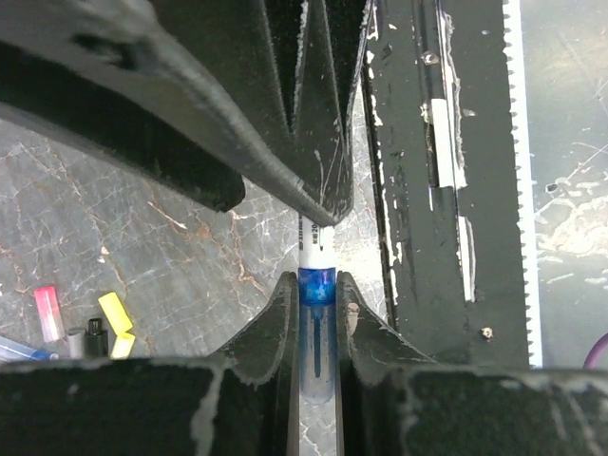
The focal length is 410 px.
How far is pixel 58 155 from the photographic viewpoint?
0.995ft

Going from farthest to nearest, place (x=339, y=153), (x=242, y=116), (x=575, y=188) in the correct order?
(x=575, y=188) > (x=339, y=153) > (x=242, y=116)

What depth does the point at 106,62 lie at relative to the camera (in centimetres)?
5.1

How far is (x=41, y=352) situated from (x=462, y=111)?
1.220 feet

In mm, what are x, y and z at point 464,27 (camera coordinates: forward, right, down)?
(312, 125, -157)

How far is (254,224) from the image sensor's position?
1.049ft

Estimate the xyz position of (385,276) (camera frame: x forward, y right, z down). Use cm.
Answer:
(33.6, 6.7, 4.0)

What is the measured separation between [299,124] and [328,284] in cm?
5.6

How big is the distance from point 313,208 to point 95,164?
263 millimetres

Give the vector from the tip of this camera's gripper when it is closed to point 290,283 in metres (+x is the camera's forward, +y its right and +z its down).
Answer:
(-0.021, -0.010, -0.002)

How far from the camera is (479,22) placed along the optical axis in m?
0.31

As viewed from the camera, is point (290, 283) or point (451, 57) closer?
point (290, 283)

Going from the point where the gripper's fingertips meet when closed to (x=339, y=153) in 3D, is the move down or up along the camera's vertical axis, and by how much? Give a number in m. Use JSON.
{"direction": "up", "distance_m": 0.038}

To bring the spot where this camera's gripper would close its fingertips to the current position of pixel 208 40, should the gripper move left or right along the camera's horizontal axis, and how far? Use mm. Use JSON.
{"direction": "left", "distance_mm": 18}

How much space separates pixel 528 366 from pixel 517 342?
26 mm

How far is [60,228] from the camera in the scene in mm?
309

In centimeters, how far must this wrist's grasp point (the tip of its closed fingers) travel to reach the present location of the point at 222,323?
19.8

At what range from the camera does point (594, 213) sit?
0.34 metres

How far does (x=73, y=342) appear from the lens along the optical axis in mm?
309

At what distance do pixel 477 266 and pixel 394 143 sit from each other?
0.12m

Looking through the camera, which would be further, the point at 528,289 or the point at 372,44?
the point at 528,289

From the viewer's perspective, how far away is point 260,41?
6.7 cm

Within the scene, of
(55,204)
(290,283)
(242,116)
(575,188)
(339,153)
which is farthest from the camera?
(575,188)

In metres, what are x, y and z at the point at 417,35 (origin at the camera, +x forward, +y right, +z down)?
(0.312, 0.088, -0.149)

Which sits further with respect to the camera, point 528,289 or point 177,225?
point 528,289

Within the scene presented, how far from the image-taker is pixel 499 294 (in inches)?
13.33

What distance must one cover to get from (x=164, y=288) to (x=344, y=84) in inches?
10.38
